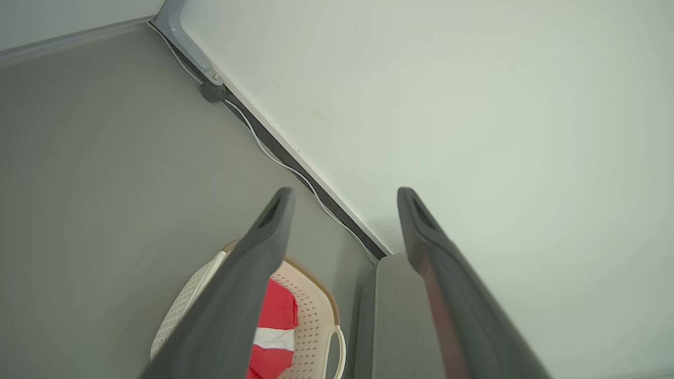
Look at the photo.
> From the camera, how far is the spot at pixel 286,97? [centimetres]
It's roughly 62.5cm from the lens.
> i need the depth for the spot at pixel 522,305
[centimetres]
Looks like 96.6cm.
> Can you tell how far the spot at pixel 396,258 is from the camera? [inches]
I'd estimate 27.7in.
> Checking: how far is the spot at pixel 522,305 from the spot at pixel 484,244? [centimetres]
It's about 41.7cm.
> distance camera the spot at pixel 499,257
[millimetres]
821mm, roughly.
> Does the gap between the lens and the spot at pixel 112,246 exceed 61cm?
no
